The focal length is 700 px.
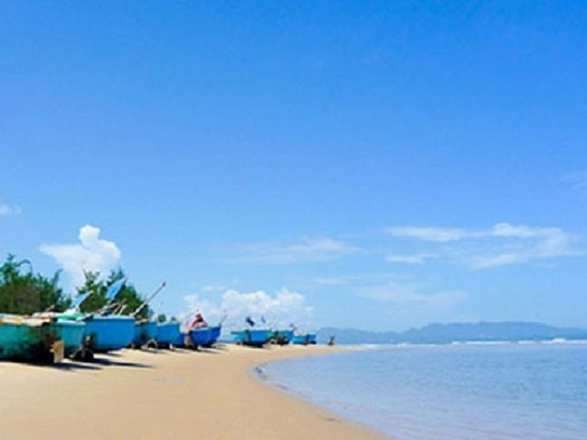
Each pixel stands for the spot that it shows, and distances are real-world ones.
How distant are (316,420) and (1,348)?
8877 millimetres

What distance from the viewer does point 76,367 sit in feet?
60.8

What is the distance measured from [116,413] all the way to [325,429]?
9.99 feet

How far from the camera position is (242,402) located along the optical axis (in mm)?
13655

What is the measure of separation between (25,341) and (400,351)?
52.9 metres

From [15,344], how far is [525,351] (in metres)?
53.3

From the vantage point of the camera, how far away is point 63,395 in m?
11.8

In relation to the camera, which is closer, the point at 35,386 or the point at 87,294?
the point at 35,386

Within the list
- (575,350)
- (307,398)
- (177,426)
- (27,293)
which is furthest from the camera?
(575,350)

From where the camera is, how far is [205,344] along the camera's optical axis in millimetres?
50207

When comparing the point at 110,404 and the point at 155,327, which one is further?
the point at 155,327

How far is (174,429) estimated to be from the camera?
8901 millimetres

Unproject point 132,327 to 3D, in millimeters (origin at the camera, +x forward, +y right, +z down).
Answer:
(25437, -5791, 3851)

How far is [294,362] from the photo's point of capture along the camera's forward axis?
3901 cm

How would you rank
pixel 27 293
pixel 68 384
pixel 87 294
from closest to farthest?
pixel 68 384, pixel 87 294, pixel 27 293

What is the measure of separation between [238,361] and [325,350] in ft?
98.0

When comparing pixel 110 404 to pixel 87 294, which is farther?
pixel 87 294

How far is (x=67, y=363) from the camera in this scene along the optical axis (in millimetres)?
19162

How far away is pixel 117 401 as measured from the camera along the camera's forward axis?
11546 mm

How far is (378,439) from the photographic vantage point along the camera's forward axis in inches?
392

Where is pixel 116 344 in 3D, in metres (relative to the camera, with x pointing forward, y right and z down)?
(24.71, -6.19, 4.34)

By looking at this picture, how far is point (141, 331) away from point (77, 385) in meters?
23.3

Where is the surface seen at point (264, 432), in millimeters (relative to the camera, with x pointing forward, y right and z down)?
(9365, -387, 2835)
